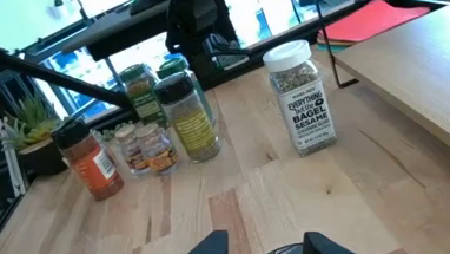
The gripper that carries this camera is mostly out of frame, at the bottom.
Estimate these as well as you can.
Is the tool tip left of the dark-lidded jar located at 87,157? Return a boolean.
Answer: False
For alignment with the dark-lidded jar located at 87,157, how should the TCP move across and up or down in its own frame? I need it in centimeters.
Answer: left by 19.1 and down by 8.1
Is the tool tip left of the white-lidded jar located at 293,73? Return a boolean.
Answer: True
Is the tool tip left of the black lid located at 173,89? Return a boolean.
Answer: False
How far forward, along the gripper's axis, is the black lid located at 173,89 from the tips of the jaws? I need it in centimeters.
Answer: 34.7
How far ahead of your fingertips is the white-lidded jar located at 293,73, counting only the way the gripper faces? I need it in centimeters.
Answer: 27.2
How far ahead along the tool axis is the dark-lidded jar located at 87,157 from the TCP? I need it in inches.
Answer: 14.1
